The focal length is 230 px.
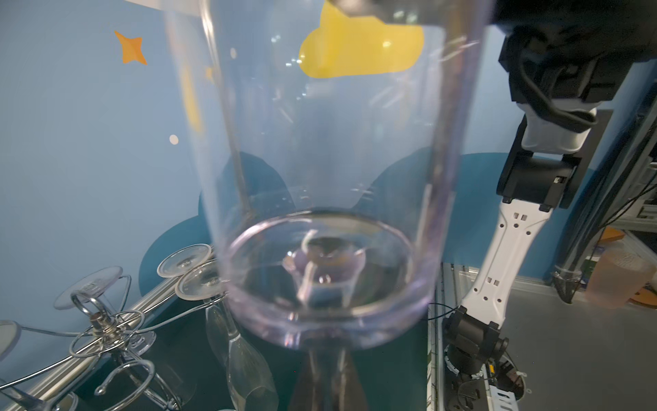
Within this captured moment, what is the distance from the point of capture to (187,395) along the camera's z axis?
1.540ft

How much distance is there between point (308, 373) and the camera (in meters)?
0.080

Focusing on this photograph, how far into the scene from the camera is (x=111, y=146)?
51.3 centimetres

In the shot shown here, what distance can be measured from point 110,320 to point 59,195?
1.369ft

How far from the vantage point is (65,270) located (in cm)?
46.8

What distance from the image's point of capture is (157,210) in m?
0.626

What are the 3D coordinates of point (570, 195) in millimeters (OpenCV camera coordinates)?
(345, -44, 321)

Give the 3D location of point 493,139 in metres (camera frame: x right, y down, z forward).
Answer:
(0.397, -0.193, 0.536)

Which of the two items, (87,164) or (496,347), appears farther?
(87,164)

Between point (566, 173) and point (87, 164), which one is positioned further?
point (87, 164)

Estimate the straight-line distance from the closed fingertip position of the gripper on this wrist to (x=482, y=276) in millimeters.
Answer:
398

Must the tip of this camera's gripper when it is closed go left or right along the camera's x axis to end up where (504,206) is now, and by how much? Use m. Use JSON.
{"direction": "right", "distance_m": 0.287}

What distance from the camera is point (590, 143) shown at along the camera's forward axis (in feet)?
0.995

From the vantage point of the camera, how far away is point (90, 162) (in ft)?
1.588

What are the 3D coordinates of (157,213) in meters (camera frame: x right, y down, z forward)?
(-0.453, -0.037, 0.627)

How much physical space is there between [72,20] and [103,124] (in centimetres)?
16.9

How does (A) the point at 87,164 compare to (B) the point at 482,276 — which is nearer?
(B) the point at 482,276

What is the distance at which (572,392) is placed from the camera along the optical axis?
43.1cm

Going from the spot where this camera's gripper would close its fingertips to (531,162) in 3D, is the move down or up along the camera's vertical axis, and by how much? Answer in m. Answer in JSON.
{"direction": "up", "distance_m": 0.140}

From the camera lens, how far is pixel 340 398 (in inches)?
2.69

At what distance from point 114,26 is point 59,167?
0.998ft

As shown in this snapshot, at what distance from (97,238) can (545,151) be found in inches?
32.08

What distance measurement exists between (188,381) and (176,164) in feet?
1.701

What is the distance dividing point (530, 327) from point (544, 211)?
35.7cm

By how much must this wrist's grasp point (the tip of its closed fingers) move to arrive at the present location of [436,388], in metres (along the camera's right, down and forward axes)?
(0.221, 0.239, 0.353)

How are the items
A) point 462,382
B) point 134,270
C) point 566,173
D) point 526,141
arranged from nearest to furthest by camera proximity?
point 526,141, point 566,173, point 462,382, point 134,270

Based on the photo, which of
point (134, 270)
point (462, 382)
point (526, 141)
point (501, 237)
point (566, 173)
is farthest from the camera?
point (134, 270)
